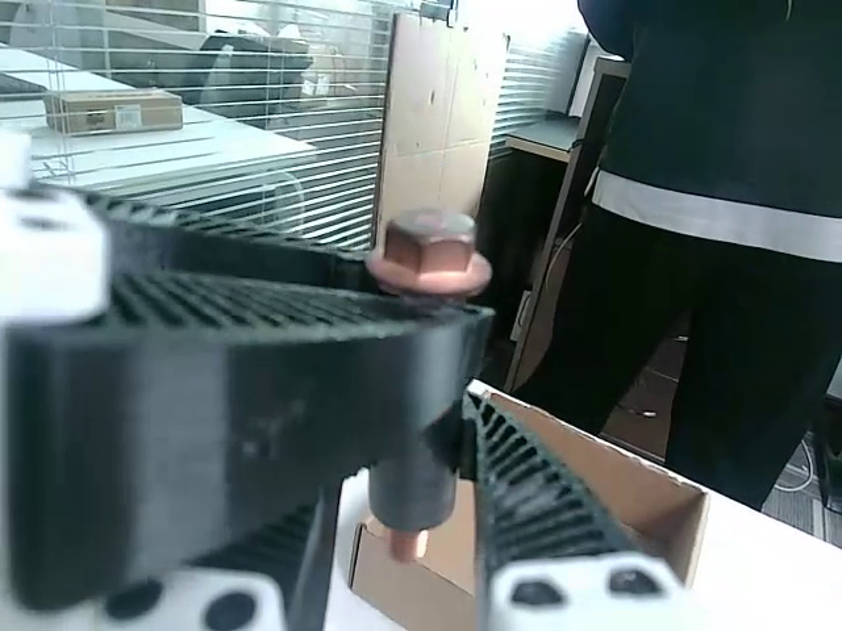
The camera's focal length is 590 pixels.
**Question:** Teleop here, how wide is the box at (112, 111) so I can set the jaws in millimetres?
**Answer:** 47

**Question:** how long is the box at (112, 111)
I need it in millimetres.
**Answer:** 159

**Question:** From this vantage point, how far off is the box at (112, 111) in millimetres?
**Answer:** 720

